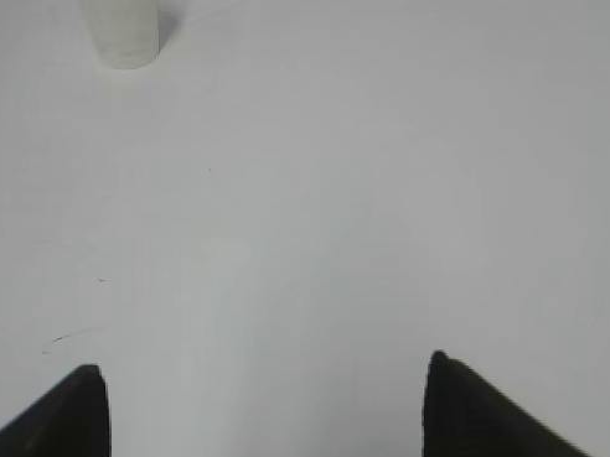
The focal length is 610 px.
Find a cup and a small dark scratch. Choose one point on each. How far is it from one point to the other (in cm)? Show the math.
Cup: pixel (124, 31), depth ≈ 47.8 cm
Small dark scratch: pixel (72, 336), depth ≈ 35.3 cm
Difference across the image ≈ 22.6 cm
Depth difference = 47.8 - 35.3 = 12.5 cm
Distance = sqrt(difference across the image^2 + depth difference^2) = sqrt(22.6^2 + 12.5^2) = 25.8 cm
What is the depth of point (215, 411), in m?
0.327
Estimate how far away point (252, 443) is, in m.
0.317
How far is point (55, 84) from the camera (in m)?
0.492
